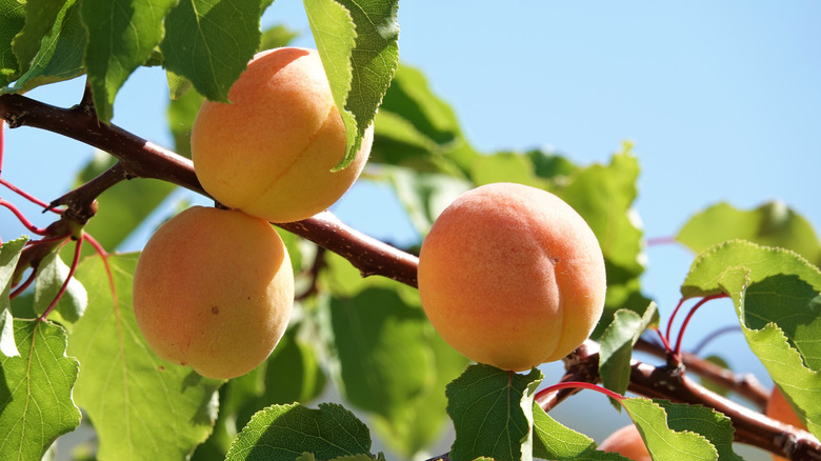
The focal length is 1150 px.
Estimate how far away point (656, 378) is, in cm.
31.2
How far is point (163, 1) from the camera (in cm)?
24.6
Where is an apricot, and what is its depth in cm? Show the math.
Location: (511, 276)
Edge pixels: (437, 221), (588, 333)
Apparent size = sqrt((588 - 437)**2 + (333 - 221)**2) = 188 px
Physical size ~ 4.5 cm
Depth = focal length * physical size / apparent size = 1150 * 4.5 / 188 = 27.5 cm
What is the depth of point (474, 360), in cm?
28.1
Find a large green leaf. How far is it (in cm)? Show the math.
Location: (753, 228)
Edge pixels: (684, 224), (817, 236)
Apparent size = sqrt((817 - 684)**2 + (236 - 224)**2) = 134 px
Physical size ~ 5.3 cm
Depth = focal length * physical size / apparent size = 1150 * 5.3 / 134 = 45.5 cm
